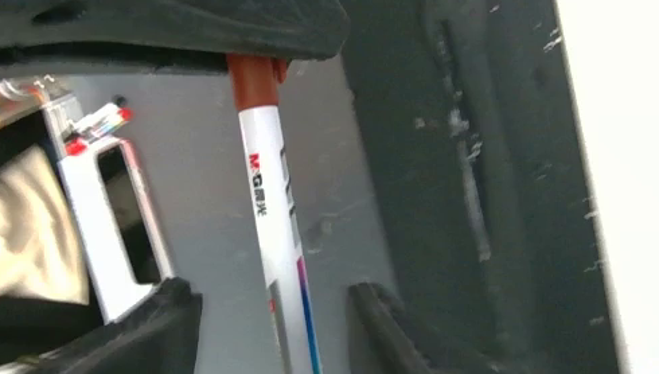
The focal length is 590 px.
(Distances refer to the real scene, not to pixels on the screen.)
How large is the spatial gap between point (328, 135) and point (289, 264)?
269mm

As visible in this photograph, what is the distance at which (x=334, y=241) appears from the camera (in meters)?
0.424

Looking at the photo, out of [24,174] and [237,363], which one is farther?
[24,174]

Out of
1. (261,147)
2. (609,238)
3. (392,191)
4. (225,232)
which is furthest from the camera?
(225,232)

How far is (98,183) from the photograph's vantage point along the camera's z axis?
24.84 inches

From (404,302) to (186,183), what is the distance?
0.241m

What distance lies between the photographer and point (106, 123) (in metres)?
0.583

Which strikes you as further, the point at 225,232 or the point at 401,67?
the point at 225,232

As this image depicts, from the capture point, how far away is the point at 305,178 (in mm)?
427

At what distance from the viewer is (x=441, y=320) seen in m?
0.378

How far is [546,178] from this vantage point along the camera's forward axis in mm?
313

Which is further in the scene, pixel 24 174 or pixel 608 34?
pixel 24 174

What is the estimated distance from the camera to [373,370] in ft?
0.356

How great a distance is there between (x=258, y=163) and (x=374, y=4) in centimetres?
24.0

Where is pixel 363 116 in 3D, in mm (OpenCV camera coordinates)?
(21, -45, 379)

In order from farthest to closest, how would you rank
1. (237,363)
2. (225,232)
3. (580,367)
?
(237,363)
(225,232)
(580,367)

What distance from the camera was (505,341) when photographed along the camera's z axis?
0.351m

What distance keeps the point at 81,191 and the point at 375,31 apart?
17.86 inches

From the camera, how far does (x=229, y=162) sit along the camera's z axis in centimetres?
48.1

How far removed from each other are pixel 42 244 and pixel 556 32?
0.866 metres

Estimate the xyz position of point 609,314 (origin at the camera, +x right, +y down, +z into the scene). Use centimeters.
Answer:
(14.4, 6.6, 30.9)

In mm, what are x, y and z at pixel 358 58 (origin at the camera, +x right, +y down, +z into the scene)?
(17, -79, 371)

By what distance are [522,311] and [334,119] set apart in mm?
168
